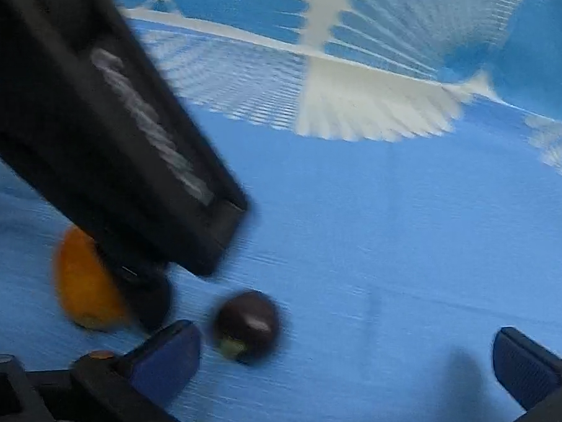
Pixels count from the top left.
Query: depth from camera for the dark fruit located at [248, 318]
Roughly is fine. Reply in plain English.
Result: Close to 14 cm.
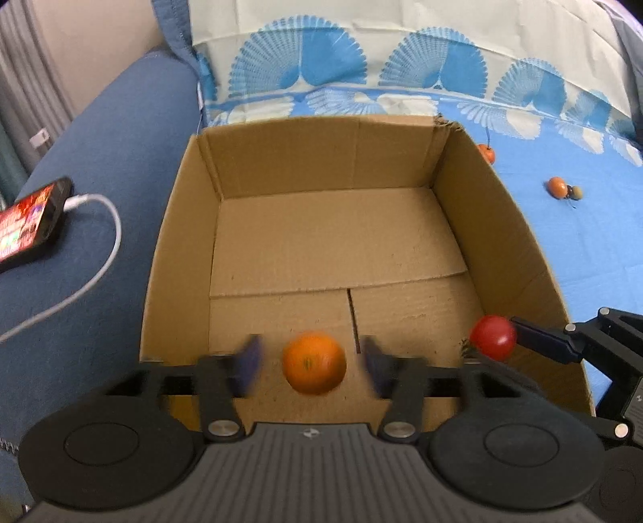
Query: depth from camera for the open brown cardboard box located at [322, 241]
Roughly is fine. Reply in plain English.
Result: Close to 31 cm.
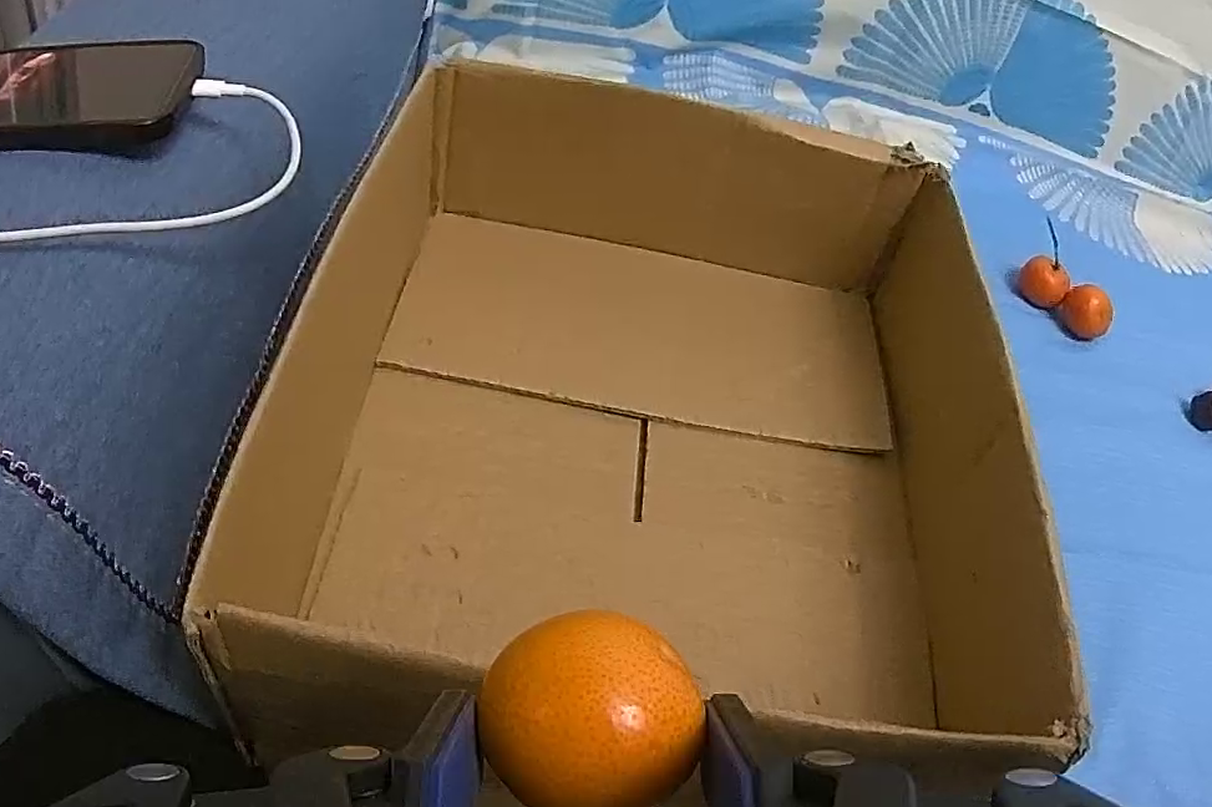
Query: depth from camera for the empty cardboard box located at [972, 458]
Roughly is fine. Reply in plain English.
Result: Close to 38 cm.
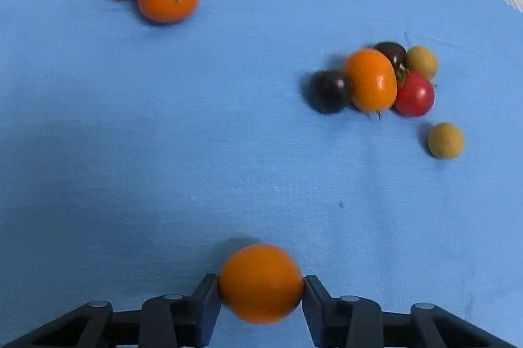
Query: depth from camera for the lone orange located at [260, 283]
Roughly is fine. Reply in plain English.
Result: Close to 13 cm.
